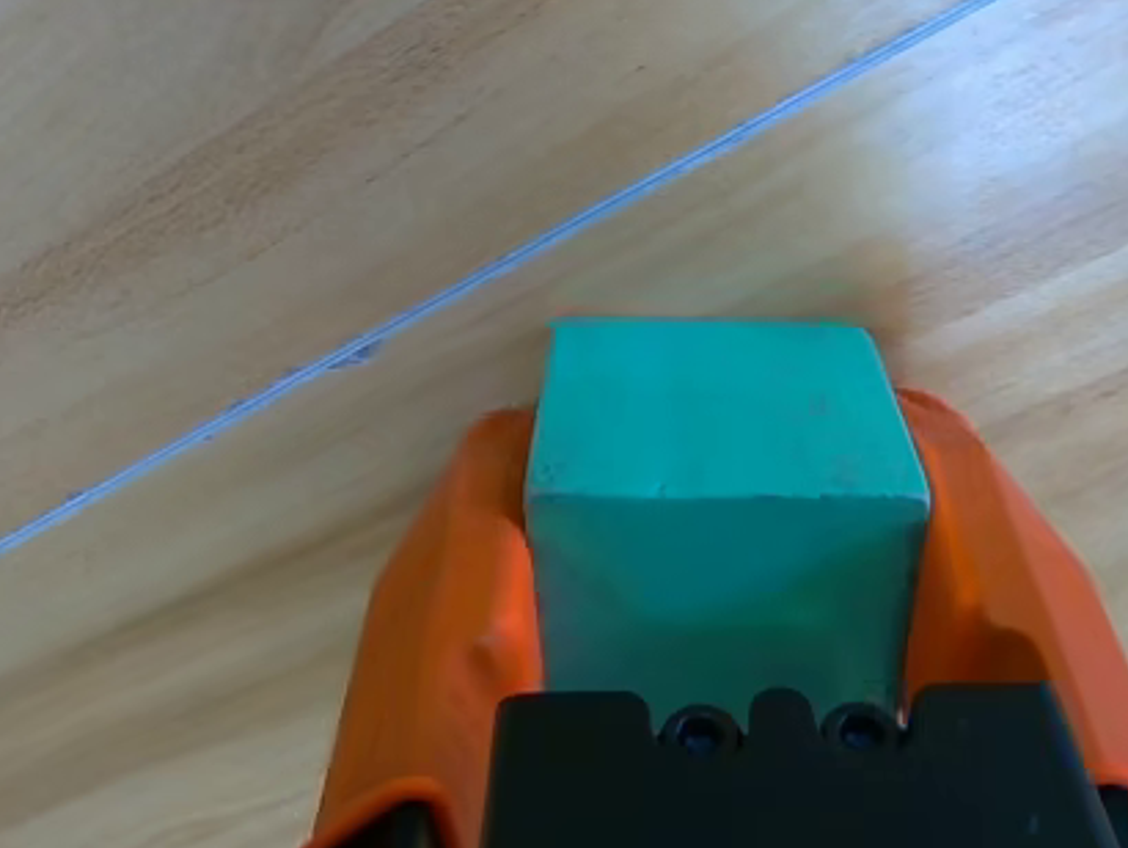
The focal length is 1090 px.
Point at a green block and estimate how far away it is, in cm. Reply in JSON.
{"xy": [727, 480], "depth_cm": 11.0}
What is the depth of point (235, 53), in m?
0.126
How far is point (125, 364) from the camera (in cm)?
14.7
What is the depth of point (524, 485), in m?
0.119
